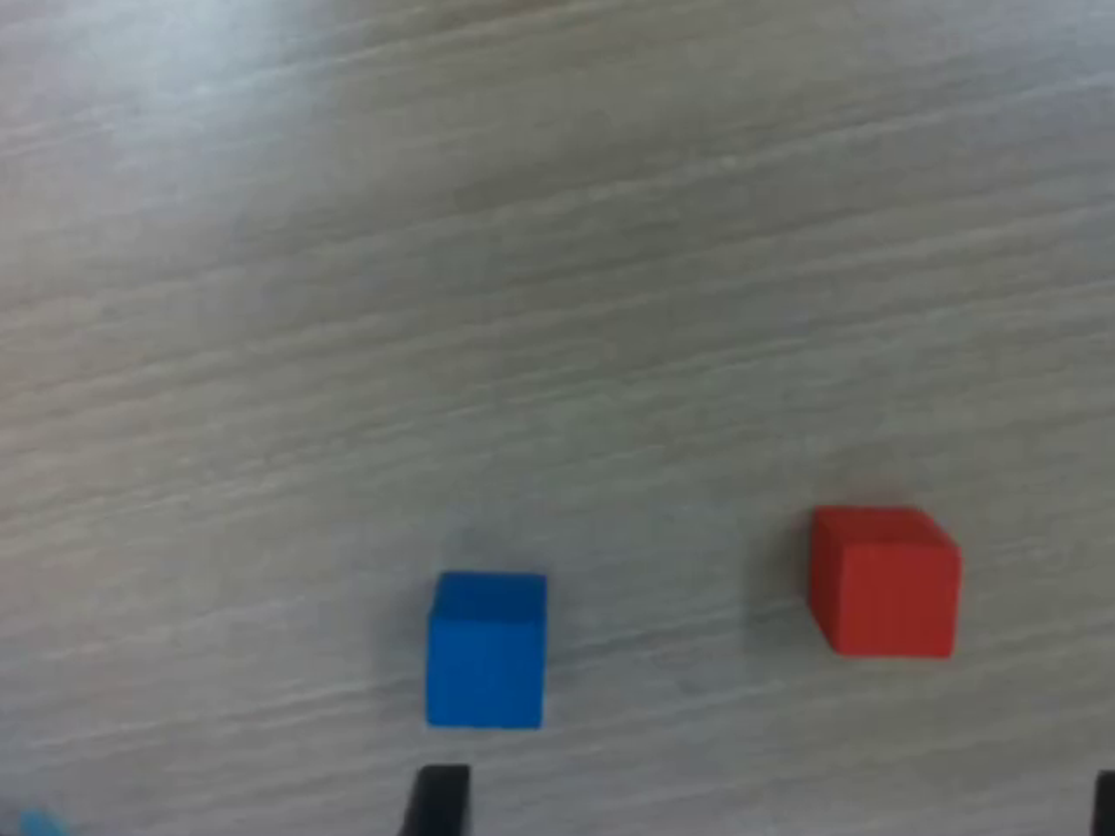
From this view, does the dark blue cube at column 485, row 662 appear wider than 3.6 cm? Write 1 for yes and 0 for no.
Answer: 0
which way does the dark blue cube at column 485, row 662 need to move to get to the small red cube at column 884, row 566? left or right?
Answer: right
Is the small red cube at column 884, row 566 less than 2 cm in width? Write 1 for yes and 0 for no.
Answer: 0
